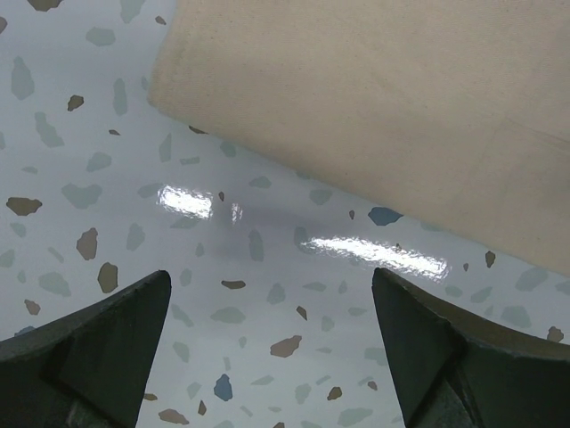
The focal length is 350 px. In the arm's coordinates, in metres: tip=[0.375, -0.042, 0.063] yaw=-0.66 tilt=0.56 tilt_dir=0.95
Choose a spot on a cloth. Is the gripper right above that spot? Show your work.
Cloth: at (426, 107)
Spot straight below the gripper: (277, 235)
Error right in the picture ≈ 0.076 m
Error up in the picture ≈ 0.070 m
Picture right, in the arm's axes = (cos(yaw), sin(yaw)) = (cos(-0.66), sin(-0.66)) = (0.790, -0.613)
Picture up, in the arm's axes = (-sin(yaw), cos(yaw)) = (0.613, 0.790)
Move = error right * picture right + error up * picture up = 0.076 * (0.790, -0.613) + 0.070 * (0.613, 0.790) = (0.103, 0.009) m
Goal = tip + move = (0.375, -0.042) + (0.103, 0.009) = (0.478, -0.033) m
Distance to move = sqrt(0.103^2 + 0.009^2) = 0.103 m
Lined up (within 0.02 m)? 0.103 >= 0.02, so no
